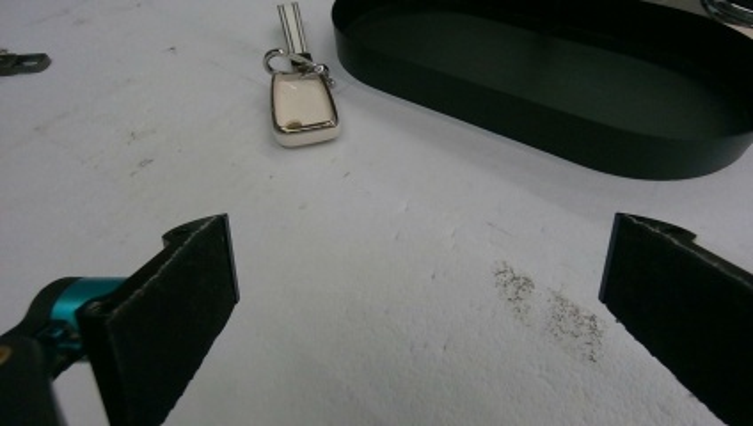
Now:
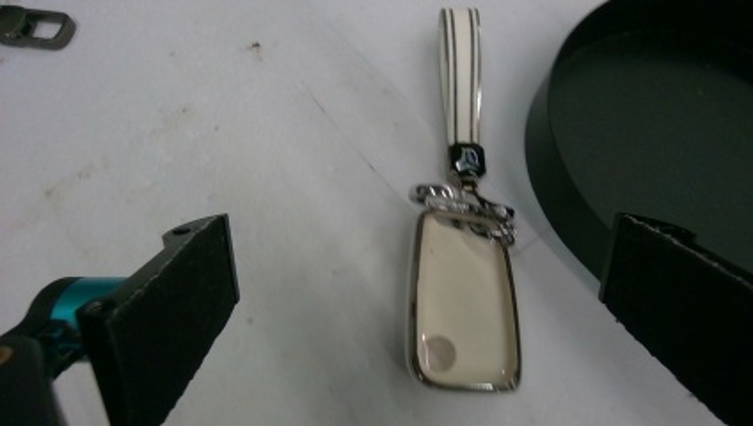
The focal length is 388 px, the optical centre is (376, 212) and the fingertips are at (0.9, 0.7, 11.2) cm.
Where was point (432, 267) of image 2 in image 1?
[283, 98]
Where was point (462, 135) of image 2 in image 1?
[297, 51]
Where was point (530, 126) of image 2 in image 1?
[338, 46]
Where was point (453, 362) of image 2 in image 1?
[300, 125]
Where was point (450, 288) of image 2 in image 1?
[294, 101]
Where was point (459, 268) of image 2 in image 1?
[298, 93]
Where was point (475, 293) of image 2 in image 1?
[309, 100]
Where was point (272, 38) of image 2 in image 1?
[182, 44]
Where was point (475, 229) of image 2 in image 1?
[306, 77]
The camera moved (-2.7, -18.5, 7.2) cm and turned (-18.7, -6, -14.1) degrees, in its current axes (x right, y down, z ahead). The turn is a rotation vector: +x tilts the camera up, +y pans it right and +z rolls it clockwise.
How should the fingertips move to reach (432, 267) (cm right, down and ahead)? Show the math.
Same point in image 1: (283, 98)
Lens distortion: small
With the camera's turn undone = (283, 98) rotated by (18.7, 6, 14.1) degrees = (365, -74)
Parallax in y = -74 - 267 = -341 px
Pixels from centre = -74 - 212 = -286 px
Depth = (focal length · move down - pixels from centre · move ahead) / parallax = (388 · (-18.5) - (-286) · 7.2) / (-341) = (-7178 - (-2059.2)) / (-341) = -5118.8 / (-341) = 15.0 cm
Right of the camera = (x - centre x) · depth / focal length = (432 - 376) · 15.0 / 388 = 2.2 cm
Down from the camera = (y - centre y) · depth / focal length = (267 - 212) · 15.0 / 388 = 2.1 cm
From the fingertips = (right, down, depth) - fingertips = (2.2, 2.1, 15.0) - (0.9, 0.7, 11.2) = (1.3, 1.4, 3.8) cm
Is that point where the fingertips would close? no
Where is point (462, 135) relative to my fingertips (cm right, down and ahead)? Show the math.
Same point in image 1: (297, 51)
Lens distortion: small
With the camera's turn undone = (297, 51) rotated by (18.7, 6, 14.1) degrees = (394, -138)
Parallax in y = -138 - 135 = -273 px
Pixels from centre = -138 - 212 = -350 px
Depth = (focal length · move down - pixels from centre · move ahead) / parallax = (388 · (-18.5) - (-350) · 7.2) / (-273) = (-7178 - (-2520)) / (-273) = -4658 / (-273) = 17.1 cm
Right of the camera = (x - centre x) · depth / focal length = (462 - 376) · 17.1 / 388 = 3.8 cm
Down from the camera = (y - centre y) · depth / focal length = (135 - 212) · 17.1 / 388 = -3.4 cm
From the fingertips = (right, down, depth) - fingertips = (3.8, -3.4, 17.1) - (0.9, 0.7, 11.2) = (2.9, -4.1, 5.9) cm
Is that point where the fingertips would close? no
